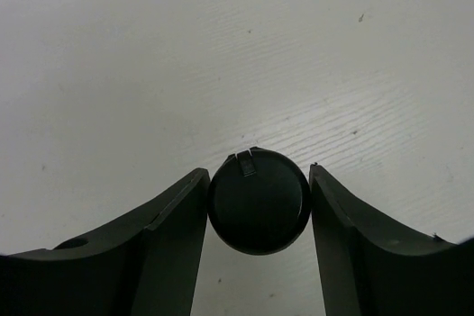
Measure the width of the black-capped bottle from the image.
Somewhere near 1.5 inches.

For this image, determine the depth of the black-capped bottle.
5.2 inches from the camera.

